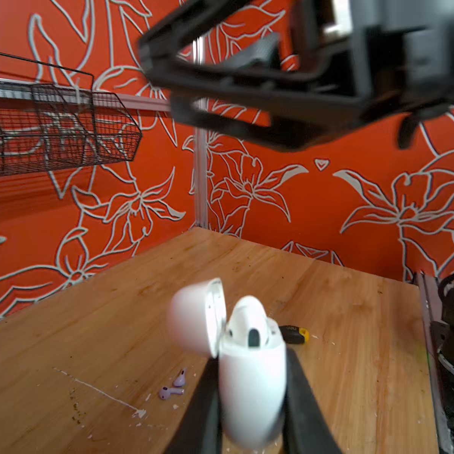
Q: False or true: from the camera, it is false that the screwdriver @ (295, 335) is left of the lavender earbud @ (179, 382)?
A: true
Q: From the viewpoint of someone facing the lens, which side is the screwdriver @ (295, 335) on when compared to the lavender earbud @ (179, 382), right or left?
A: left
